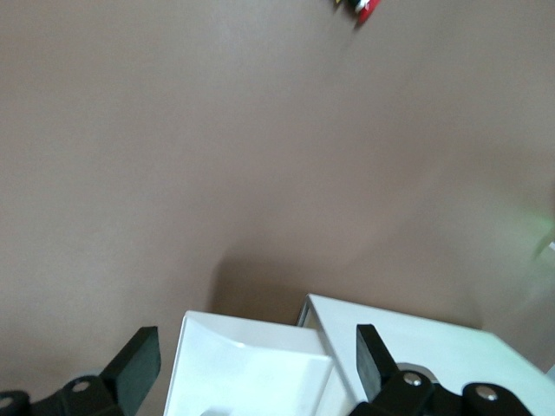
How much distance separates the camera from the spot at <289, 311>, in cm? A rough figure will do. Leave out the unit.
53
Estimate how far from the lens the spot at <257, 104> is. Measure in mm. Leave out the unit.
446
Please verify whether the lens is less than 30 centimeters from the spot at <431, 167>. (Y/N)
N
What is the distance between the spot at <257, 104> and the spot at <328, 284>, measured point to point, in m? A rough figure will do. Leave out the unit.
0.29
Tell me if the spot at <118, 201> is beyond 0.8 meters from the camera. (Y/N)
N
